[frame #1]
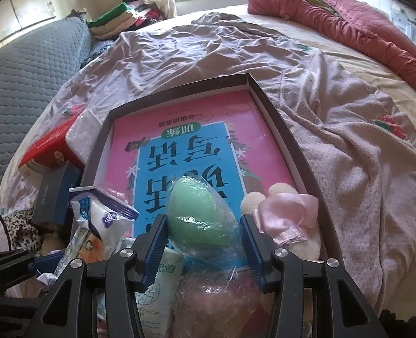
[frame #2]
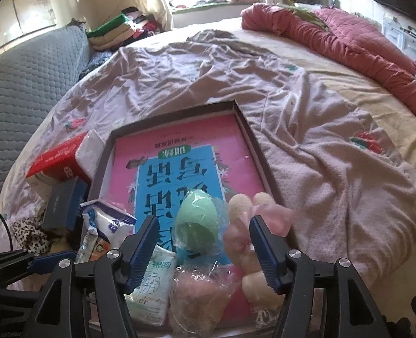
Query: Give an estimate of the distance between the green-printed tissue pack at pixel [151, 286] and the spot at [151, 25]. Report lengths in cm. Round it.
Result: 250
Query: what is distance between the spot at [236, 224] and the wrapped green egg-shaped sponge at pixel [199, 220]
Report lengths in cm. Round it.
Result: 3
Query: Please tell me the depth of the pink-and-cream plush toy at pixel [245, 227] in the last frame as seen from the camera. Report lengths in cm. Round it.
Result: 14
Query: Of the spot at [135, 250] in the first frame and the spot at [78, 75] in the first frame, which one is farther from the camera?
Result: spot at [78, 75] in the first frame
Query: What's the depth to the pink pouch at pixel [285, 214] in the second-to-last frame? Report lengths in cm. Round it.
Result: 10
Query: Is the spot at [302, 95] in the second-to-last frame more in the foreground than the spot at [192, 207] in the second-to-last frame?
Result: no
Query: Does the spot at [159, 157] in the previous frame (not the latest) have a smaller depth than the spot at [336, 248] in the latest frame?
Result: no
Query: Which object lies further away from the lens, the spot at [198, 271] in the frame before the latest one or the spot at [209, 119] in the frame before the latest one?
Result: spot at [209, 119] in the frame before the latest one
